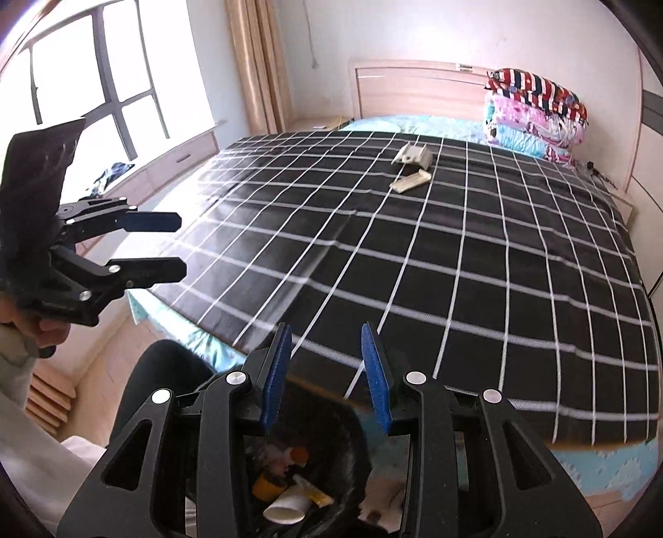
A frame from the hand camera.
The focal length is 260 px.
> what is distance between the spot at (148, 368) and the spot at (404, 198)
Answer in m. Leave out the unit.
0.497
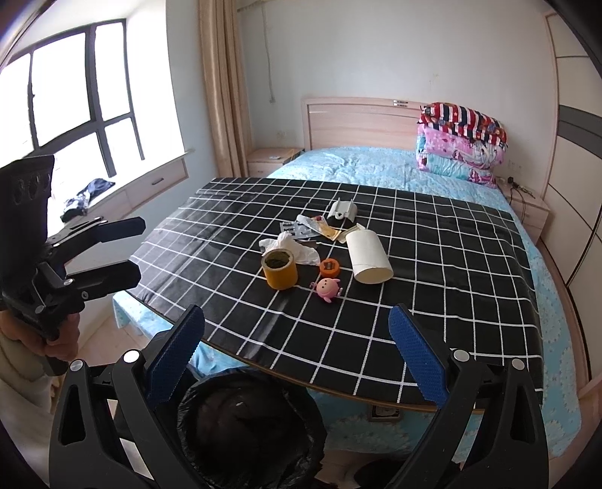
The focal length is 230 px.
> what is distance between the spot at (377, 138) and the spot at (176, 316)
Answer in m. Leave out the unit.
1.990
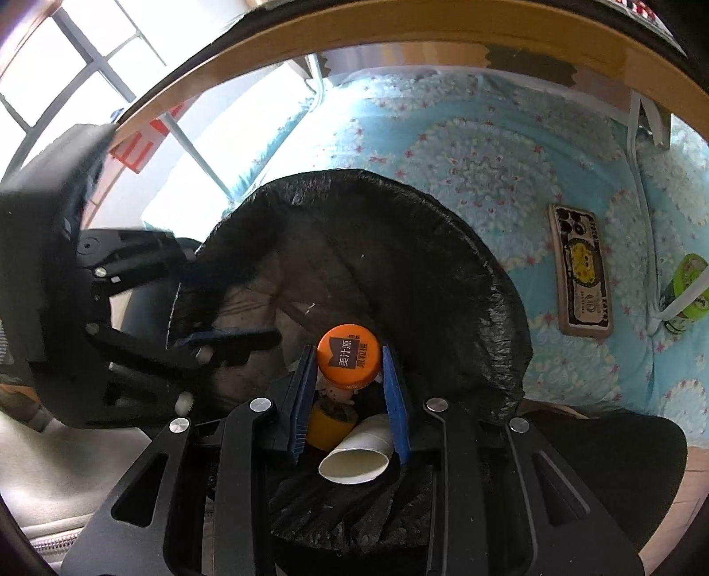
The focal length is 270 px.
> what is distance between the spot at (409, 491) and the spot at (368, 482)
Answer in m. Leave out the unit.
0.058
